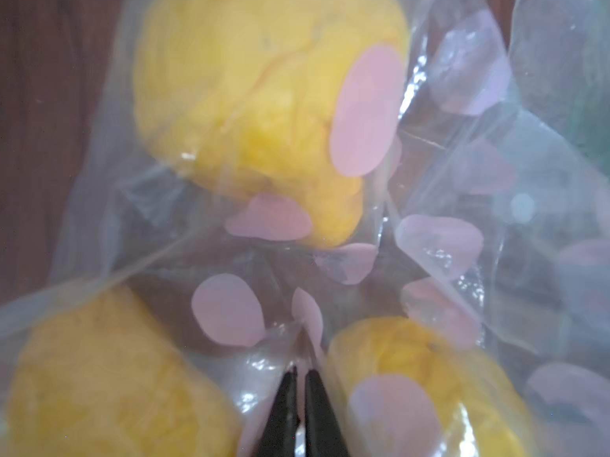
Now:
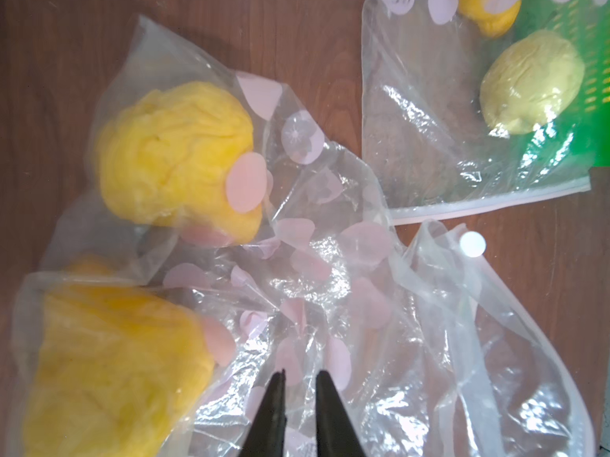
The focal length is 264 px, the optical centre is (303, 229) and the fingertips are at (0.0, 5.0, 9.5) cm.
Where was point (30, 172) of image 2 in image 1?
[43, 100]
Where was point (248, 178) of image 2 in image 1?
[375, 108]
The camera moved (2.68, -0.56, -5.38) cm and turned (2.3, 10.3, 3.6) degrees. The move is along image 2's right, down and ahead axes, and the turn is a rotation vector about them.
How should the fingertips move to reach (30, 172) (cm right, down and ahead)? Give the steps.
Match in image 1: (43, 100)
Lens distortion: small
With the camera's turn undone = (43, 100) rotated by (-2.3, -10.3, -3.6) degrees = (-75, 106)
Parallax in x = -75 − 30 = -105 px
Pixels from centre = -75 − 303 = -378 px
Depth = (focal length × move right − pixels from centre × move ahead) ÷ parallax = (264 × 2.68 − (-378) × (-5.38)) ÷ (-105) = (707.52 − 2033.64) ÷ (-105) = -1326.12 ÷ (-105) = 12.6 cm
Right of the camera = (x − centre x) × depth ÷ focal length = (30 − 303) × 12.6 ÷ 264 = -13.0 cm
Down from the camera = (y − centre y) × depth ÷ focal length = (172 − 229) × 12.6 ÷ 264 = -2.7 cm
Offset = (right, down, depth) − fingertips = (-13.0, -2.7, 12.6) − (0.0, 5.0, 9.5) = (-13.0, -7.7, 3.1) cm
Between the fingers? no
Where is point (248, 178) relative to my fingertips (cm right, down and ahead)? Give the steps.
Match in image 1: (375, 108)
Lens distortion: small
With the camera's turn undone = (375, 108) rotated by (-2.3, -10.3, -3.6) degrees = (318, 121)
Parallax in x = 318 − 248 = 70 px
Pixels from centre = 318 − 303 = 15 px
Depth = (focal length × move right − pixels from centre × move ahead) ÷ parallax = (264 × 2.68 − 15 × (-5.38)) ÷ 70 = (707.52 − (-80.7)) ÷ 70 = 788.22 ÷ 70 = 11.3 cm
Right of the camera = (x − centre x) × depth ÷ focal length = (248 − 303) × 11.3 ÷ 264 = -2.4 cm
Down from the camera = (y − centre y) × depth ÷ focal length = (178 − 229) × 11.3 ÷ 264 = -2.2 cm
Offset = (right, down, depth) − fingertips = (-2.4, -2.2, 11.3) − (0.0, 5.0, 9.5) = (-2.4, -7.2, 1.8) cm
Between the fingers? no
